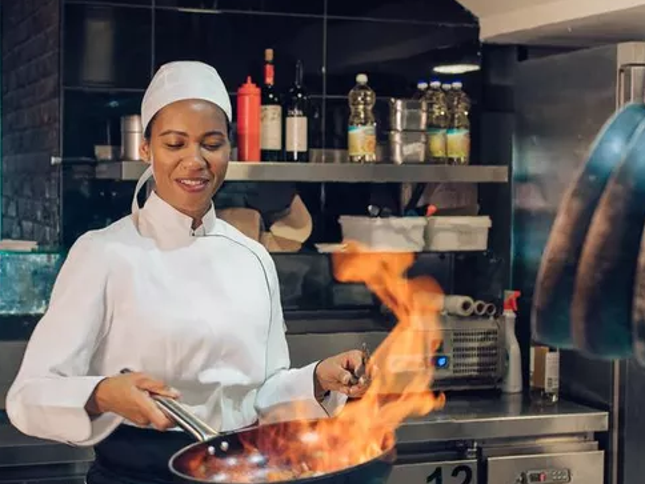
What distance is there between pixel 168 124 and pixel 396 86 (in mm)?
2511

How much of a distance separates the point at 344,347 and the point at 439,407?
1.37 ft

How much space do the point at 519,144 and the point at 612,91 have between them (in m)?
0.62

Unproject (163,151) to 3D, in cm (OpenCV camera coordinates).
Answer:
(-34, -19, 244)

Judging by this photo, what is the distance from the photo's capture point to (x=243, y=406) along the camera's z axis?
2.48 metres

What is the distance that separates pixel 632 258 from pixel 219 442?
1128mm

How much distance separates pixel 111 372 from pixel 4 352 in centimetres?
135

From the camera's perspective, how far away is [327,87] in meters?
4.73

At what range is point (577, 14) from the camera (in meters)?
4.21

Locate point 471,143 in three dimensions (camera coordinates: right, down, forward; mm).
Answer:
(637, -423, 4940)

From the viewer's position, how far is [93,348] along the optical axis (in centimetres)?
240

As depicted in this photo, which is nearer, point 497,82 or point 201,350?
point 201,350

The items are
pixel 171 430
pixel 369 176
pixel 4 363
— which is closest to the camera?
pixel 171 430

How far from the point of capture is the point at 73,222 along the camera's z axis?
4355 millimetres

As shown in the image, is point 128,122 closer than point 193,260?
No

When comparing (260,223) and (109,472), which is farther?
(260,223)

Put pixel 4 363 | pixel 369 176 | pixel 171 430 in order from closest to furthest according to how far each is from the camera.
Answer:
pixel 171 430, pixel 4 363, pixel 369 176

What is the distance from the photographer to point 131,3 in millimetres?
4412

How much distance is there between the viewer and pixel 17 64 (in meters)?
5.08

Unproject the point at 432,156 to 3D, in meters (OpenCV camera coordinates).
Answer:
(0.44, -0.34, 4.59)

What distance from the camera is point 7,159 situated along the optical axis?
17.6 ft

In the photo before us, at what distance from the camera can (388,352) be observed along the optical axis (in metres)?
4.25

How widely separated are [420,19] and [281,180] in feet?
3.42
